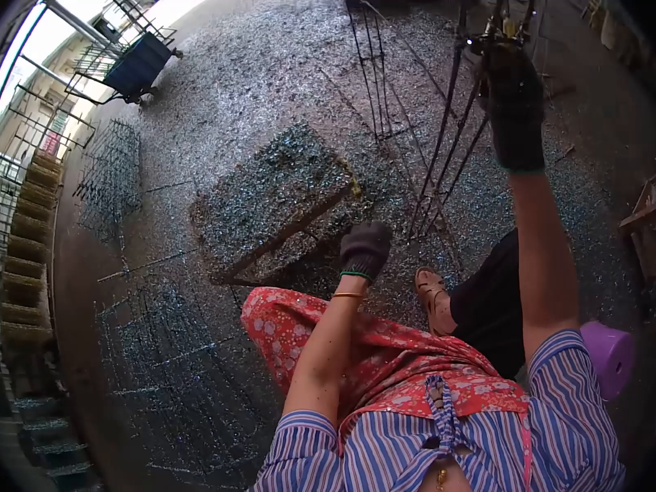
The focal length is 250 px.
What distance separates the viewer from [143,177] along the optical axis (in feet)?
4.262

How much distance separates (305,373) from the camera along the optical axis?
317mm

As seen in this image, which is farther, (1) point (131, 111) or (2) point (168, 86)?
(1) point (131, 111)

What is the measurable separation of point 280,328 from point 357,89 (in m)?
1.032

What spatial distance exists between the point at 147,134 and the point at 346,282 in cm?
195.6

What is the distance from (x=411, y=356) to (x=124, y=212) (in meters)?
1.734

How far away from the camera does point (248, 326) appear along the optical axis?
450 millimetres

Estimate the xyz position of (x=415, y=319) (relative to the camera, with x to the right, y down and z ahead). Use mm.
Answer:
(281, 234, 746)

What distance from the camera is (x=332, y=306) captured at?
1.331 ft

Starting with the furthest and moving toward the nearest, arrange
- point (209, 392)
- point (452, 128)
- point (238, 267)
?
point (452, 128)
point (209, 392)
point (238, 267)

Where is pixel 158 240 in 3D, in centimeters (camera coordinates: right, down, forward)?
(-91.1, -3.1, 113.7)

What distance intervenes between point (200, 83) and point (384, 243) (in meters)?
1.774

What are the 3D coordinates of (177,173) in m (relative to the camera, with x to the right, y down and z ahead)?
(-0.841, -0.408, 1.192)

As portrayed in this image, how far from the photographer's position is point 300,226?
656mm

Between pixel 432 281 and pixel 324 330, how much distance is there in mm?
465

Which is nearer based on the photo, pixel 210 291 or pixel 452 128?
pixel 452 128

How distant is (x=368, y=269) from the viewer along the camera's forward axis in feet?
1.444

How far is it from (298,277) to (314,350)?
521mm

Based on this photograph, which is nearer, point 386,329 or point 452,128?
point 386,329

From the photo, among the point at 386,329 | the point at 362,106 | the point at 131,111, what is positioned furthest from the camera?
the point at 131,111

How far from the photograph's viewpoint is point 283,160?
0.692 metres

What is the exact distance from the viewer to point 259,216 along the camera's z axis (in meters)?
0.669

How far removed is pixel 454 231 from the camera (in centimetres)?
75.9
